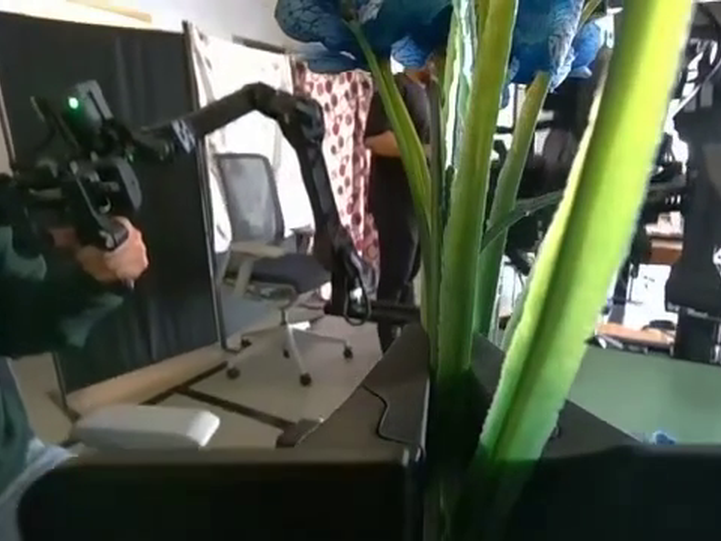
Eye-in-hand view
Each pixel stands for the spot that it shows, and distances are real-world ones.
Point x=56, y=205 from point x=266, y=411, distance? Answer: Close to 75.9 inches.
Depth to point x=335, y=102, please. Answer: I'd estimate 143.0 inches.
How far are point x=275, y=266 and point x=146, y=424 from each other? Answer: Looks like 55.6 inches.
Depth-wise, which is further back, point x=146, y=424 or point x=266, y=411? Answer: Point x=266, y=411 is the farther one.
